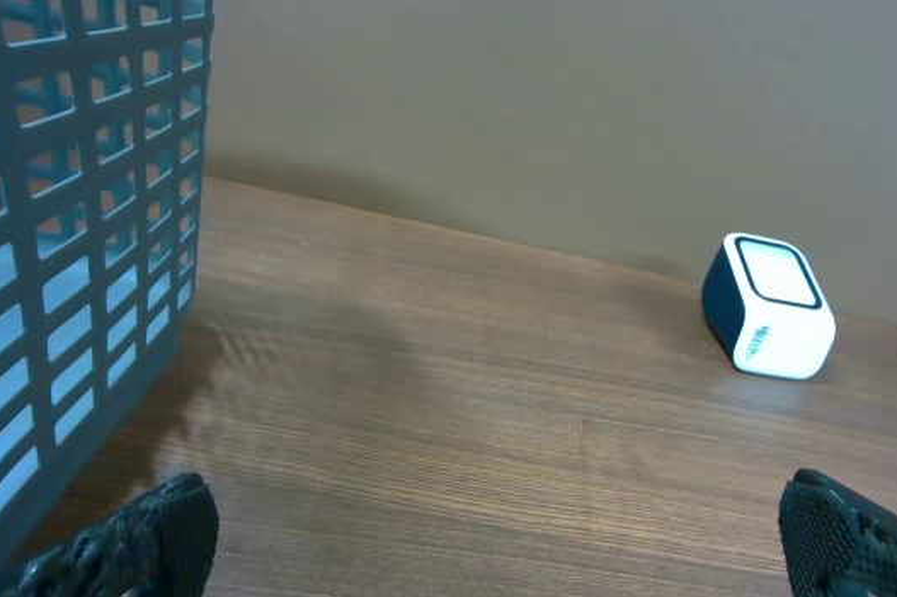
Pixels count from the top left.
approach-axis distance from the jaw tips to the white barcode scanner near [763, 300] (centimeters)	35.8
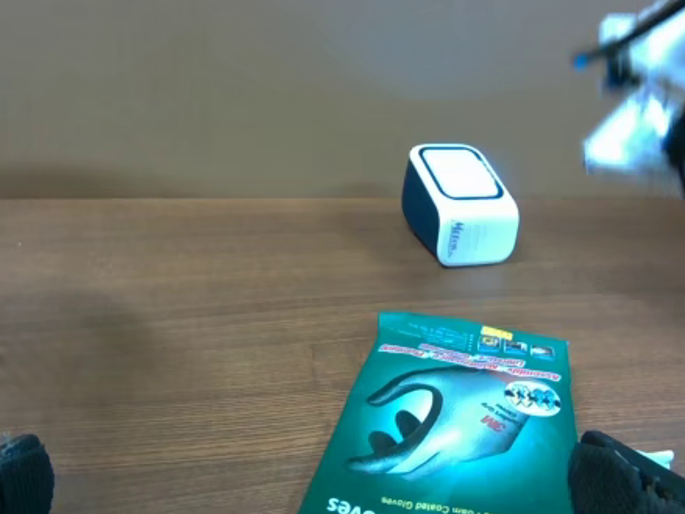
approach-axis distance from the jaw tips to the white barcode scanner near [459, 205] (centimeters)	39.2
